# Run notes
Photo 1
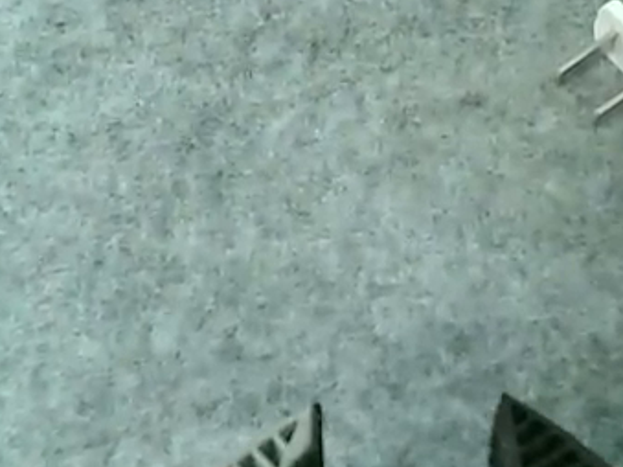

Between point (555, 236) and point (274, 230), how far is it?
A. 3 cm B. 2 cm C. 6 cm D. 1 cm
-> C.
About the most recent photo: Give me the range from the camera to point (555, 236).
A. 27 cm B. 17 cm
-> B.
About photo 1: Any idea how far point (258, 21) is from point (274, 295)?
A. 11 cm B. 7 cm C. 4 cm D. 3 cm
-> B.
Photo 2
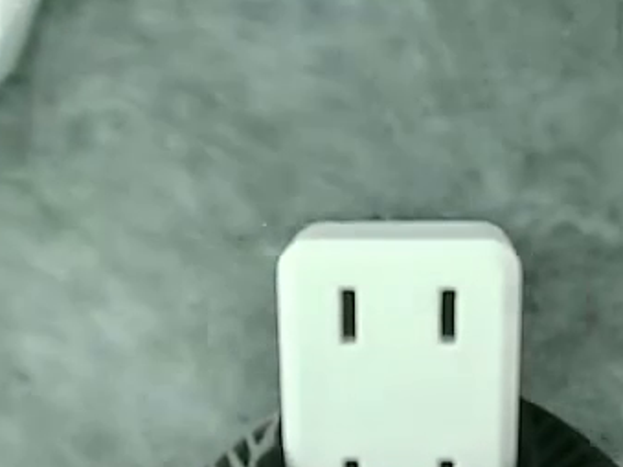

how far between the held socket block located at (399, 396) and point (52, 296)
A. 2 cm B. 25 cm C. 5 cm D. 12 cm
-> C.
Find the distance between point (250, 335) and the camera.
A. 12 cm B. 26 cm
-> A.
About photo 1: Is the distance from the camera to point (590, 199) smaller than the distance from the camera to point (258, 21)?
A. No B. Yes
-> B.
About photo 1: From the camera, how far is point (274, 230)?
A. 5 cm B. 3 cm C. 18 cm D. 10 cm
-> C.
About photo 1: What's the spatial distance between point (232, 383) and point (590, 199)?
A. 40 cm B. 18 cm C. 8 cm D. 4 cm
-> C.
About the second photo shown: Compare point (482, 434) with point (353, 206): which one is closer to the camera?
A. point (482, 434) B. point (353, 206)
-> A.
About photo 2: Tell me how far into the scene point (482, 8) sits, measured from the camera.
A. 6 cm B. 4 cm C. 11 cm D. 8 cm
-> C.
